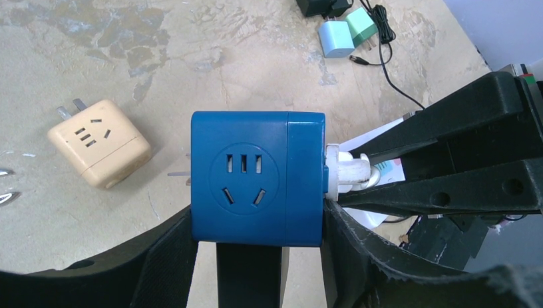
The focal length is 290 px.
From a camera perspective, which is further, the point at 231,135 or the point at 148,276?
the point at 231,135

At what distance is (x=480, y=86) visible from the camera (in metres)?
0.134

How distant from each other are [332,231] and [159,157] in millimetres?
239

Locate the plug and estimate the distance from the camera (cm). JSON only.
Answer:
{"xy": [347, 171], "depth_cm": 14.5}

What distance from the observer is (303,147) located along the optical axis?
11.8cm

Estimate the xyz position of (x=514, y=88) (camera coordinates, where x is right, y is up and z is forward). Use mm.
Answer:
(112, 30, 128)

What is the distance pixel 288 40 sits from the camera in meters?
0.397

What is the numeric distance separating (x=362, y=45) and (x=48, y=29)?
40.2cm

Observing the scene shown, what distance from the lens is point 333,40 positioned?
1.299 feet

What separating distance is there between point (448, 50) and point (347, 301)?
0.590 meters

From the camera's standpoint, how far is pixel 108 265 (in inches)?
2.76

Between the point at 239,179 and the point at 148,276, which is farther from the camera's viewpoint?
the point at 239,179

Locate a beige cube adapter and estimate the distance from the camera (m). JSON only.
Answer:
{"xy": [99, 142], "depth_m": 0.237}

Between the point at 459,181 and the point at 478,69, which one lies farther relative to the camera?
the point at 478,69

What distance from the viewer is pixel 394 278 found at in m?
0.061

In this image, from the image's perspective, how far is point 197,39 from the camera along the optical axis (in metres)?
0.347

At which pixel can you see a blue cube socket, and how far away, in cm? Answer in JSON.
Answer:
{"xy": [257, 178], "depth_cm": 12.0}

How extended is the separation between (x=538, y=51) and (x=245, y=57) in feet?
1.941

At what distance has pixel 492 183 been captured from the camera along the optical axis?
5.14 inches

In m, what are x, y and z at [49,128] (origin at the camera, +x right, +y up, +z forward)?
(-0.210, 0.024, 0.274)
